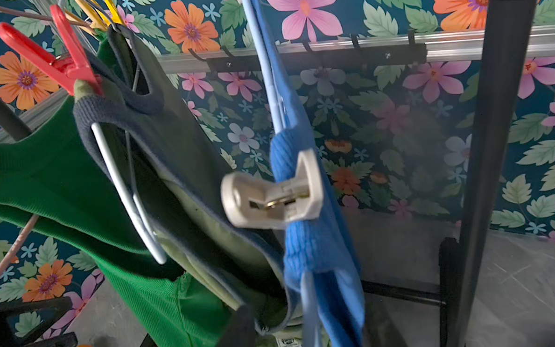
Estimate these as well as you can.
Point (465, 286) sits 0.283 meters from the camera.
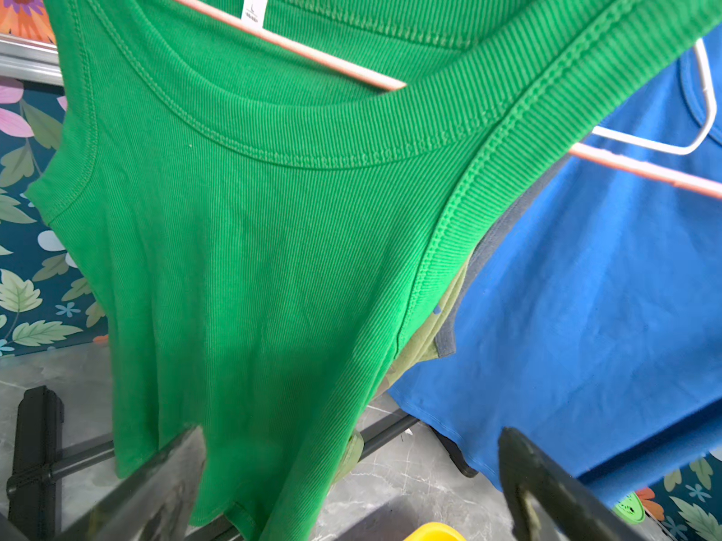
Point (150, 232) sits 0.209 meters from the camera.
